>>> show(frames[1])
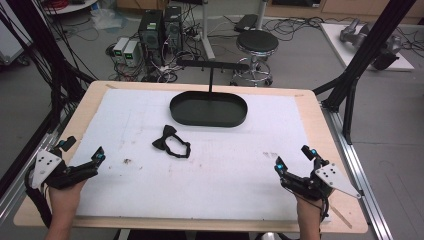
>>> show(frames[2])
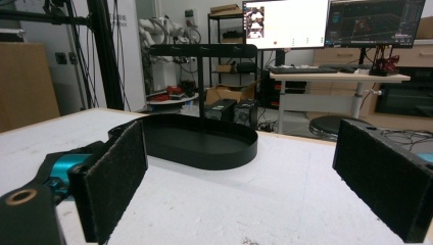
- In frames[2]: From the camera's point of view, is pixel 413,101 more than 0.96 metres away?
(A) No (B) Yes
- B
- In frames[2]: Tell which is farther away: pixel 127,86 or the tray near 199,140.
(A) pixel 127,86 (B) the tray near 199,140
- A
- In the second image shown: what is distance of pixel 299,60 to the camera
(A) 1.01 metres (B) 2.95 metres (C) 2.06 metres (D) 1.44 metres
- B
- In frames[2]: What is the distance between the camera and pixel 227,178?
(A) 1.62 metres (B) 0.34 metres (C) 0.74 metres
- B
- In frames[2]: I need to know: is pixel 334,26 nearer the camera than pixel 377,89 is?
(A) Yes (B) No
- A
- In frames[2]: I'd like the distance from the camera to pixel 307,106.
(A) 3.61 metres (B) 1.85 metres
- B
